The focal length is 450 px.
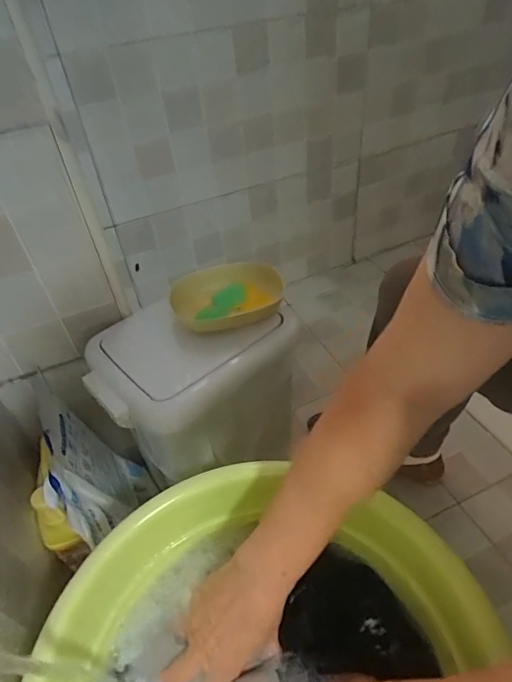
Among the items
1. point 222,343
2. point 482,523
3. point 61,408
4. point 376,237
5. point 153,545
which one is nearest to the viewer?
point 153,545

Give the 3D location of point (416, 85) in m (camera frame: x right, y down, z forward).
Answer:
(0.391, -0.625, 1.093)

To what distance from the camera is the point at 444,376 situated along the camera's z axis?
30.9cm

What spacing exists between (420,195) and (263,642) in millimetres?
1189

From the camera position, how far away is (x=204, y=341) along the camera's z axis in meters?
0.564

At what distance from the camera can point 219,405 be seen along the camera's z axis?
0.546m

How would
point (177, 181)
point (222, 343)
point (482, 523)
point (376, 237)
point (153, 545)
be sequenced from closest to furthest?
point (153, 545) → point (222, 343) → point (482, 523) → point (177, 181) → point (376, 237)

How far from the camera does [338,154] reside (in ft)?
3.440

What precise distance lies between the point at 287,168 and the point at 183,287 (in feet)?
1.924

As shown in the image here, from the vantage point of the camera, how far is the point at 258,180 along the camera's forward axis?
102.8cm

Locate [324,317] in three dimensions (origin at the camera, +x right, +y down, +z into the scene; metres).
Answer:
(0.166, -0.058, 1.081)

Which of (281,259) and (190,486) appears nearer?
(190,486)

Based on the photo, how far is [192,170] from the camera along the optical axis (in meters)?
0.901

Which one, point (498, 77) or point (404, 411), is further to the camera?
point (498, 77)

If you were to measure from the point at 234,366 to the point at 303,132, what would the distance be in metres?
0.609

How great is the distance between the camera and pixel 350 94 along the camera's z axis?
966 mm

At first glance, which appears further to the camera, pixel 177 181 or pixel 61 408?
pixel 177 181

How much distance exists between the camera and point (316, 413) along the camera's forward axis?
88.4 centimetres

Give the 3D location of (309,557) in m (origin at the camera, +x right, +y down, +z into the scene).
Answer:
(0.045, 0.180, 0.373)

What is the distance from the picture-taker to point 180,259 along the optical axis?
3.519 feet

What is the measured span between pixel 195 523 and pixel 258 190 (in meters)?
0.809

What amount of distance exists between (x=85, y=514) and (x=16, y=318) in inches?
10.23

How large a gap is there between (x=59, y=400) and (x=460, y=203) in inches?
23.00
